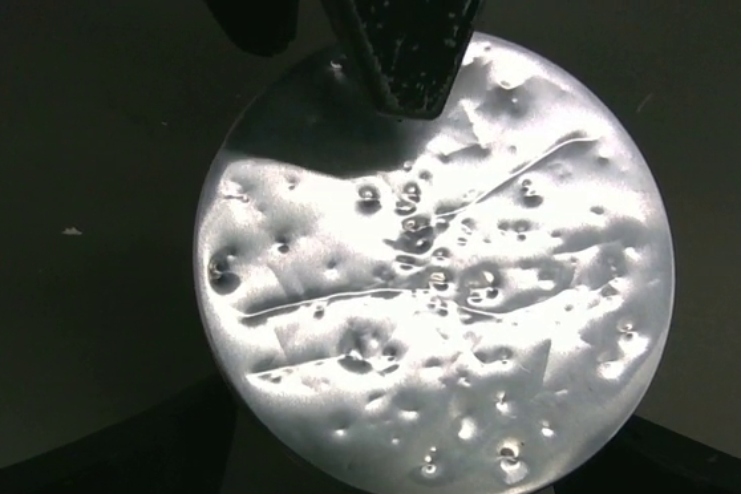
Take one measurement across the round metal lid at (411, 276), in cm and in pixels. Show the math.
Physical span ≈ 7.9 cm
Edges: (199, 300), (670, 247)
Span in pixels = √((670 - 199)² + (300 - 247)²) = 474 px
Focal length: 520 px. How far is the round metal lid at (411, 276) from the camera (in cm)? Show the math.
Depth = focal length × physical span / span in pixels = 520 × 7.9 / 474 = 8.7 cm
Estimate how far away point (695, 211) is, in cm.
20.8
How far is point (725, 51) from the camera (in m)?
0.221
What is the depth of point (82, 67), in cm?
19.2
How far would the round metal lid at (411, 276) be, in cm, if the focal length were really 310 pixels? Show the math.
Depth = focal length × physical span / span in pixels = 310 × 7.9 / 474 = 5.2 cm
